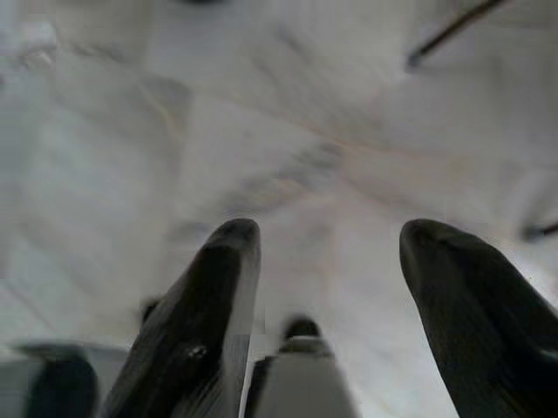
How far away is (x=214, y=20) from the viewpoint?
0.811 meters

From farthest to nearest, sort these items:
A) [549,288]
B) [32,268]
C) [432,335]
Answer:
[32,268], [549,288], [432,335]

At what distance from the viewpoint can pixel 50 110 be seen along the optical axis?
80.4cm

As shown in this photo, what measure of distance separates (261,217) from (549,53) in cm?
74.5

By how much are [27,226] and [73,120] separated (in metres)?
0.255

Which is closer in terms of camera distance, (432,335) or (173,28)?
(432,335)

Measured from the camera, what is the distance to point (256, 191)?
69.6cm

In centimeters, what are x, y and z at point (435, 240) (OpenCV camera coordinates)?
(3.6, 0.8, 7.9)

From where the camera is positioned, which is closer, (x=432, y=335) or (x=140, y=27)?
(x=432, y=335)

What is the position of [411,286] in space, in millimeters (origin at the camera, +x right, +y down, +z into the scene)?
(37, 22, 94)

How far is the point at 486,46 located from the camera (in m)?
0.785

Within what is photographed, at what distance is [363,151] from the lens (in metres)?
0.697

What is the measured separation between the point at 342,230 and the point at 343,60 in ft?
1.231

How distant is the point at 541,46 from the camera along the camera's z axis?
0.788 m

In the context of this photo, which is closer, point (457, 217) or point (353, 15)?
point (457, 217)

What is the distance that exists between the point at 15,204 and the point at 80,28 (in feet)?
1.416

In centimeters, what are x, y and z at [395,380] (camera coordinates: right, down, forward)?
(20.7, 30.3, 60.0)

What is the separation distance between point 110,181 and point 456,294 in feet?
2.656

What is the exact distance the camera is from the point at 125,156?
77.6 cm

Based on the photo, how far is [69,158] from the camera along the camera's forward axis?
78.8cm

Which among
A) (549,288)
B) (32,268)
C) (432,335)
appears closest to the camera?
(432,335)

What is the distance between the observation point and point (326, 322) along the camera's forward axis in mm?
633

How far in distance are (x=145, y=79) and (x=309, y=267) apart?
0.554m
